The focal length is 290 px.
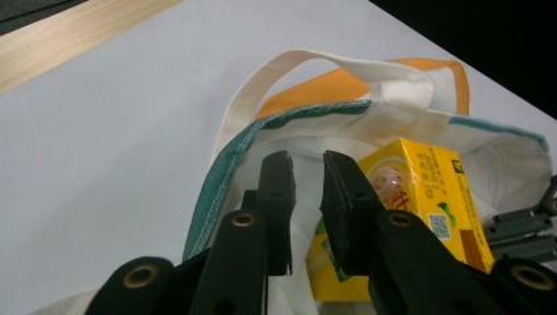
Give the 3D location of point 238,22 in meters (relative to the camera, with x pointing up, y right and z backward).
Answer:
(0.143, -0.043, -0.301)

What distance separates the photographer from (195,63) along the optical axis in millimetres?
266

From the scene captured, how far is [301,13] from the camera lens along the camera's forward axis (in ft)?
1.085

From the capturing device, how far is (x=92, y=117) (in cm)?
22.1

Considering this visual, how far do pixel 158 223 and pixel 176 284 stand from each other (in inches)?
5.96

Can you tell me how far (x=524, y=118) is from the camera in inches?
13.55

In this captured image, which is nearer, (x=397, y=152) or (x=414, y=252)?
(x=414, y=252)

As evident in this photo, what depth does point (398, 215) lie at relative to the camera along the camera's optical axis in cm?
7.4

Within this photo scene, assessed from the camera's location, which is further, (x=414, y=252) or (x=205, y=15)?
(x=205, y=15)

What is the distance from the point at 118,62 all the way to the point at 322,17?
22.6 cm

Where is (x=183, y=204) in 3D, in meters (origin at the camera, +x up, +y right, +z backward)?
(-0.034, -0.070, -0.208)

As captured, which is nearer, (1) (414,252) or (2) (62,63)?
(1) (414,252)

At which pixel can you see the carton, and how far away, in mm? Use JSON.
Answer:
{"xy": [422, 190], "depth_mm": 122}

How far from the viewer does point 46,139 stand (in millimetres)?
206

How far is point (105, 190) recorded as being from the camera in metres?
0.199

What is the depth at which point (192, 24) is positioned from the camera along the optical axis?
286 mm

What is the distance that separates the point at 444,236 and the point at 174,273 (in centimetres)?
9.0

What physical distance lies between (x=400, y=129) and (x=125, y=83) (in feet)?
0.719
